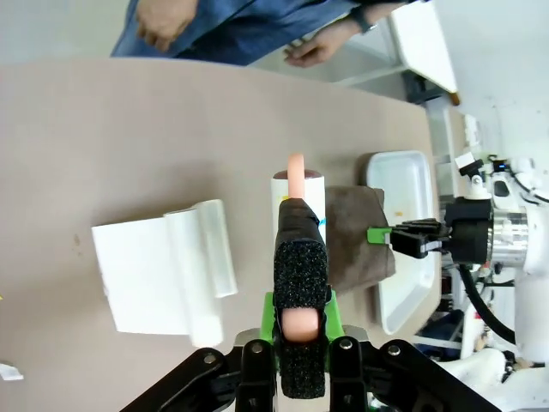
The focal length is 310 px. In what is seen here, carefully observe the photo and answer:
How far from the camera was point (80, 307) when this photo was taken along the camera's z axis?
0.24 m

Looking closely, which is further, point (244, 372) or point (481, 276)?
point (481, 276)

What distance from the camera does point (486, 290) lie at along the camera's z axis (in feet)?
6.46

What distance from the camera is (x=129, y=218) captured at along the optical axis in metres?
0.27

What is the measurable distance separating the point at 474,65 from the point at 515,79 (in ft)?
1.61

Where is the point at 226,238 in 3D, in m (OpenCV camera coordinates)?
(-0.052, 0.030, 0.334)

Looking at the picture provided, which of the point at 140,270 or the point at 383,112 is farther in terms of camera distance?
the point at 383,112

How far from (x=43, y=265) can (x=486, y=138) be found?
3.55 meters

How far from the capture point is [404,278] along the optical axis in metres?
0.66

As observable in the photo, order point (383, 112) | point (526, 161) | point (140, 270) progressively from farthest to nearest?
point (526, 161), point (383, 112), point (140, 270)

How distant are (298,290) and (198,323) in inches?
5.69

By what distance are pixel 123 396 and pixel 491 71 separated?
3680 mm

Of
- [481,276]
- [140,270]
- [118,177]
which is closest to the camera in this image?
[140,270]

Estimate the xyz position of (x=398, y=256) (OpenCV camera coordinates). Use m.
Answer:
(0.268, 0.099, 0.636)

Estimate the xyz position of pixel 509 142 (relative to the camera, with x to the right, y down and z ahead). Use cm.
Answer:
(240.3, -69.2, 249.5)

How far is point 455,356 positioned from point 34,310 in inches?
92.04

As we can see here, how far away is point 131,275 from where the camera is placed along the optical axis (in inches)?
9.62

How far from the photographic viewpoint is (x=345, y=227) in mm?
434

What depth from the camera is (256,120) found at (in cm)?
38.0

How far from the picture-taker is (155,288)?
9.51 inches

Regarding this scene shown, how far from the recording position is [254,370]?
0.09 meters

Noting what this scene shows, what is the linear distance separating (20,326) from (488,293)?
2744mm
